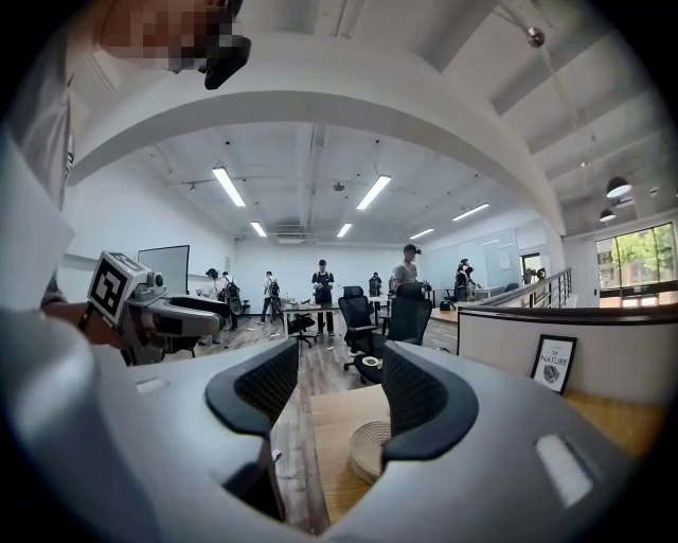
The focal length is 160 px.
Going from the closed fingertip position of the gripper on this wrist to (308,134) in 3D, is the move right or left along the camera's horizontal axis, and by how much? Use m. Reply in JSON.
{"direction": "left", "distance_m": 0.454}

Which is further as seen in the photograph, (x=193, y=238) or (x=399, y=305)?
(x=193, y=238)

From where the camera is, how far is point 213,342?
2.794 metres

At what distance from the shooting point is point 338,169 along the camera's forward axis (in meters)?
3.259

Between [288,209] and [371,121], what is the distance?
4244 millimetres

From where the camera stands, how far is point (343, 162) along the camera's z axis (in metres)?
3.065

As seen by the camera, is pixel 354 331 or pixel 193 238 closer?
pixel 354 331

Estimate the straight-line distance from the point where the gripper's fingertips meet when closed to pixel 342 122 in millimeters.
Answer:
1186

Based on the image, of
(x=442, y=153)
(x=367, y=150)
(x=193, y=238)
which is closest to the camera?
(x=442, y=153)

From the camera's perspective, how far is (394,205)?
16.301 feet

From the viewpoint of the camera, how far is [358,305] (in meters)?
2.267

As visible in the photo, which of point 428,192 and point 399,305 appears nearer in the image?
point 399,305

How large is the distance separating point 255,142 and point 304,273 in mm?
4394

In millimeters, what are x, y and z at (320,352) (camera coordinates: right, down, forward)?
(-316, 1560, 2681)

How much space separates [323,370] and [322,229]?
4883 millimetres

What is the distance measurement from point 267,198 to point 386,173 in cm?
311.1

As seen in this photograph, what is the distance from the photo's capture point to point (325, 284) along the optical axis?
3634 mm

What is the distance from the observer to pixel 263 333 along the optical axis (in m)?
3.745

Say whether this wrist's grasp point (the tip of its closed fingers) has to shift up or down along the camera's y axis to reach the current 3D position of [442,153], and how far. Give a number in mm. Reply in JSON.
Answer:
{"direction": "up", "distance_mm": 981}

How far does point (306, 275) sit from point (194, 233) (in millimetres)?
3817

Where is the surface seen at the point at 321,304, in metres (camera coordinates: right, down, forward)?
(-0.352, 0.824, 3.365)

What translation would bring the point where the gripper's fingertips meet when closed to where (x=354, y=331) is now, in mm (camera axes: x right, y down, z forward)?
(188, 661, 1573)

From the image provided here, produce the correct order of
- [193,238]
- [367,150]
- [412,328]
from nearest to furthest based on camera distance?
[412,328] < [367,150] < [193,238]

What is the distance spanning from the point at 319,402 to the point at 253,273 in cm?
600.1

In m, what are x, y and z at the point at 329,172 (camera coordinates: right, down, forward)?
(-0.180, -2.155, 3.343)

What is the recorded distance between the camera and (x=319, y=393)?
149.9cm

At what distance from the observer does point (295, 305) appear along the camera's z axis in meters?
3.090
